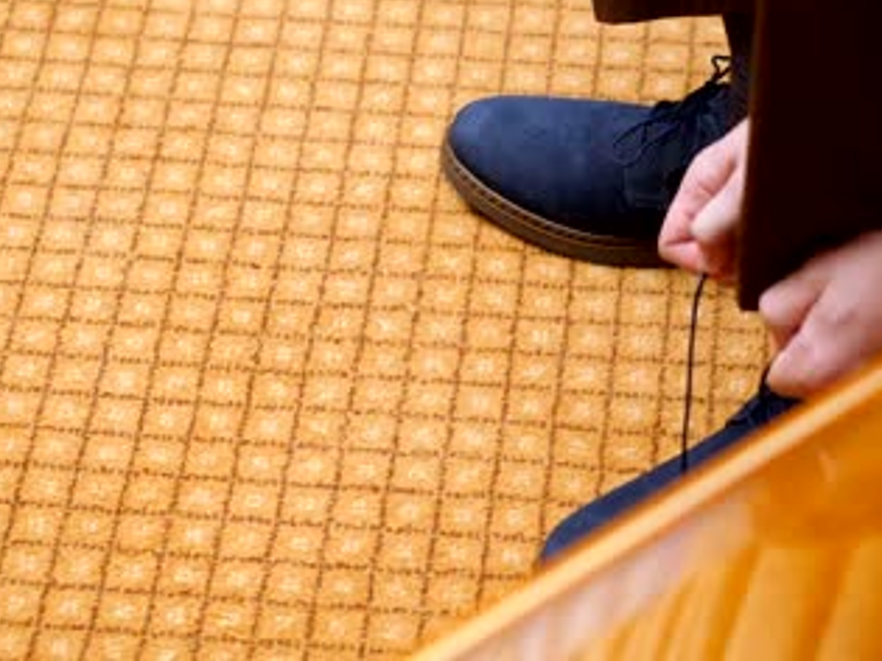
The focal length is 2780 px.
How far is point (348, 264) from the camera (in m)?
1.831
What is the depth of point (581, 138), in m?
1.818
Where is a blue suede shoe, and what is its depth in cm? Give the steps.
Pixel: (583, 166)
Endpoints: (449, 180), (735, 121)
Size in pixels = sqrt((735 - 449)^2 + (180 - 121)^2) = 292 px
Physical size: about 19.0 cm
Depth = focal length * physical size / size in pixels = 2780 * 19.0 / 292 = 180.9 cm
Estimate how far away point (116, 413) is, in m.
1.770
